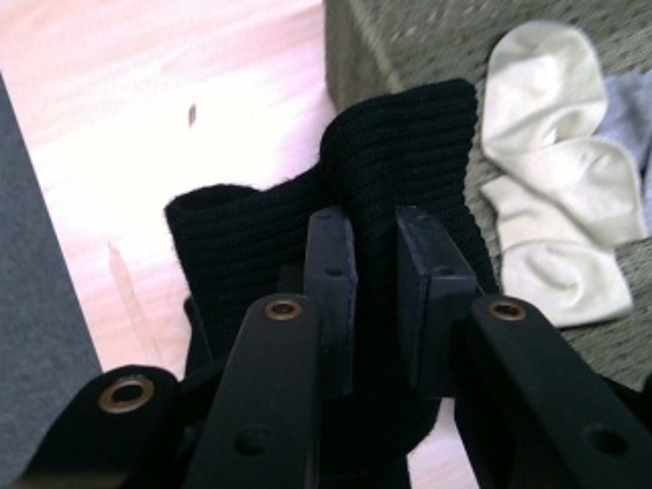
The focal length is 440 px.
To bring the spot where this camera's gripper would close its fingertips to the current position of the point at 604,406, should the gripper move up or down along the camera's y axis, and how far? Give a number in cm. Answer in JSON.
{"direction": "down", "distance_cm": 1.8}

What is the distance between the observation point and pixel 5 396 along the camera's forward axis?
35.45 inches

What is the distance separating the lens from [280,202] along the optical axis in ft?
0.43

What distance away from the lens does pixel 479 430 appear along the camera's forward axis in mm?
73

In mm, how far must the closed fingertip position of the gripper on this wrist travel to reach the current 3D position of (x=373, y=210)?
11

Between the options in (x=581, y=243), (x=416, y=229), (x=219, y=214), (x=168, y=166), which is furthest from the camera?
(x=168, y=166)

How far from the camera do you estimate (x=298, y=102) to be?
1.012 ft

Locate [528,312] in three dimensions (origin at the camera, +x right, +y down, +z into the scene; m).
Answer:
(0.035, 0.012, 0.075)

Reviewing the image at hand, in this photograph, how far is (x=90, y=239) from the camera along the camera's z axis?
0.969 ft

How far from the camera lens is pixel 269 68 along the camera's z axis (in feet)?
1.02

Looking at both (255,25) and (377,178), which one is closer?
(377,178)

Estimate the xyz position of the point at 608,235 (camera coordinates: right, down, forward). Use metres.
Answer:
(0.179, -0.006, 0.273)

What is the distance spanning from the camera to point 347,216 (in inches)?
4.59

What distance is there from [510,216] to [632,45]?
0.16m

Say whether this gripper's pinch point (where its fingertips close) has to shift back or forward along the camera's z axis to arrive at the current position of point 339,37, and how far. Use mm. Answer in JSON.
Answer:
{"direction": "forward", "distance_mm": 111}

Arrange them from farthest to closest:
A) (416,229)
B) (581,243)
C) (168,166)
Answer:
(168,166), (581,243), (416,229)

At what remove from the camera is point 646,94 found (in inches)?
10.34

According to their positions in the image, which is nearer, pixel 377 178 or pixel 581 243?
pixel 377 178

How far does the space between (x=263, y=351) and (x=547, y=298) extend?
0.25 m

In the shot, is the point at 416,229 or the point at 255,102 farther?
the point at 255,102

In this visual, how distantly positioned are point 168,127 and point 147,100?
24 millimetres

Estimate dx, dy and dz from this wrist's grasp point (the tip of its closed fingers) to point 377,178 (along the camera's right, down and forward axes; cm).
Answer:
(0.0, -2.0, 0.6)

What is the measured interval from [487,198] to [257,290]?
0.672ft

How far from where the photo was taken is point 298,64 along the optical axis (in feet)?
1.02

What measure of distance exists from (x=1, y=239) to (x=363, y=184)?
3.543 feet

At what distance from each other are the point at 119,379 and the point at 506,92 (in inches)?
12.04

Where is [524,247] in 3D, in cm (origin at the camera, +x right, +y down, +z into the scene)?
(12.8, 0.2, 28.0)
